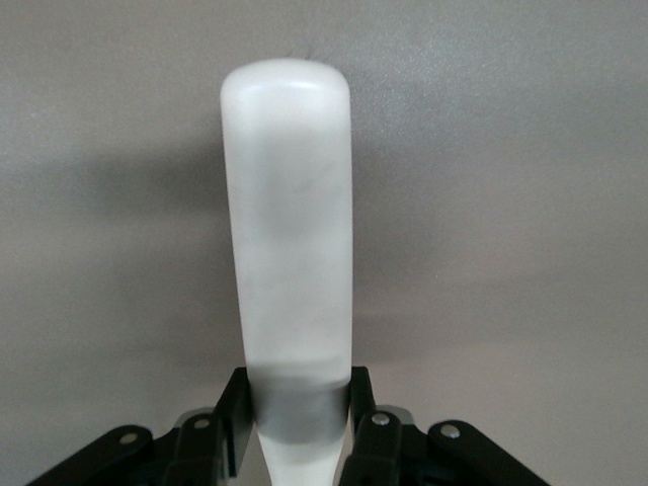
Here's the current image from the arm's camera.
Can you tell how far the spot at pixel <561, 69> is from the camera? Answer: 6.7 in from the camera.
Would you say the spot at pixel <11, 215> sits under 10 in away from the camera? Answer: yes
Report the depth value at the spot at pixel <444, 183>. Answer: 7.2 in or so.
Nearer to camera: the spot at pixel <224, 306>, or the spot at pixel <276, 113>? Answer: The spot at pixel <276, 113> is in front.
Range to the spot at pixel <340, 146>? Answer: Estimated at 4.7 in.
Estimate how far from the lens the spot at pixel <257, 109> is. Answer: 4.4 in, roughly.
